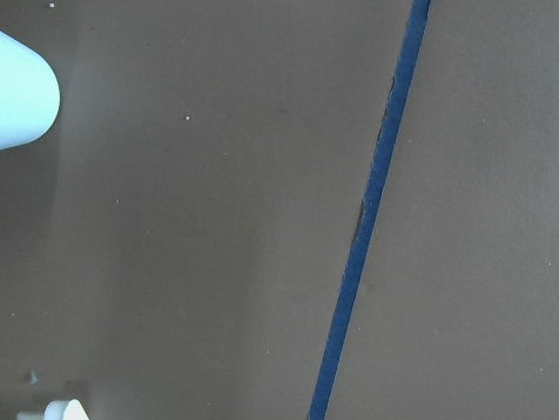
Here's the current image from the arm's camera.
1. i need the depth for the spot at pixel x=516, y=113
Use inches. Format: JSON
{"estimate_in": 11.7}
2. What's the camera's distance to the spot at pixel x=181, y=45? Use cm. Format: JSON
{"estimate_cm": 31.4}
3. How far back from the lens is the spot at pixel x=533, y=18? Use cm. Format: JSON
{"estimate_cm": 29.1}
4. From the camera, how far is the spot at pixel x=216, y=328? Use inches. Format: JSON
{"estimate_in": 13.0}
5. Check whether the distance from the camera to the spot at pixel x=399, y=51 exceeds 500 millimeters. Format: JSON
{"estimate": false}
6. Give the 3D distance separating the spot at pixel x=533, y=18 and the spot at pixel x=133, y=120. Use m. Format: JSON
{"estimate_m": 0.233}
